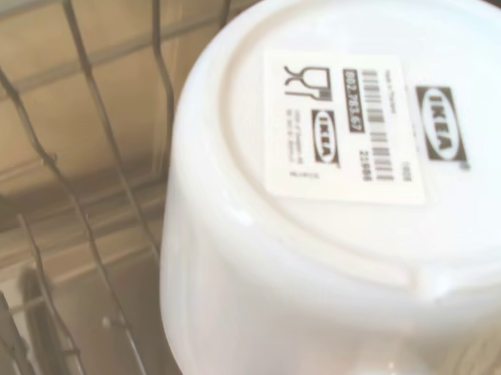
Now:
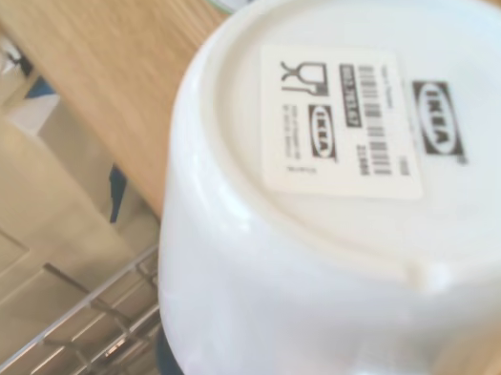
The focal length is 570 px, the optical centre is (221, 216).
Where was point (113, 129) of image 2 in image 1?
out of view
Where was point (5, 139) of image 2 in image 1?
out of view
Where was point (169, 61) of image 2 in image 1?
out of view
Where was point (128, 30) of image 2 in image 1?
out of view
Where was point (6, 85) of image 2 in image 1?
out of view
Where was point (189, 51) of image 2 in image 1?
out of view
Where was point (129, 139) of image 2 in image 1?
out of view
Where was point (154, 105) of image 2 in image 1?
out of view
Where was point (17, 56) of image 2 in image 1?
out of view
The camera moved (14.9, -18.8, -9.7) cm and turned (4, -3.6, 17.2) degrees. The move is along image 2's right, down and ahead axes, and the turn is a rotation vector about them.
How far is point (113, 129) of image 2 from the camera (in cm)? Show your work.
In image 1: out of view, so can't triangulate
Estimated depth ≈ 21.2 cm
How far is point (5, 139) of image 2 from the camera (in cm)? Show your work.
In image 1: out of view, so can't triangulate
Estimated depth ≈ 28.7 cm
